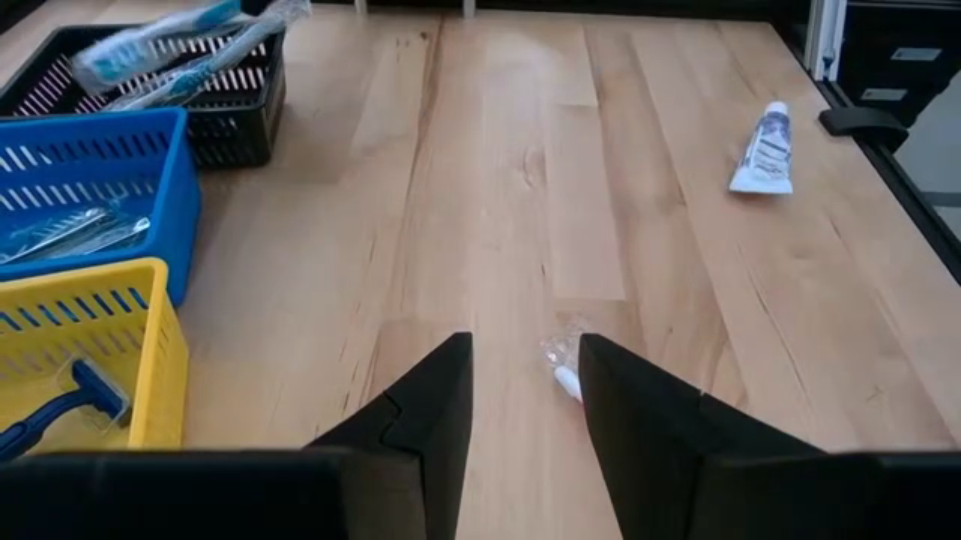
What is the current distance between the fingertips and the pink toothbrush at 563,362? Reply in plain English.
It measures 143 millimeters.
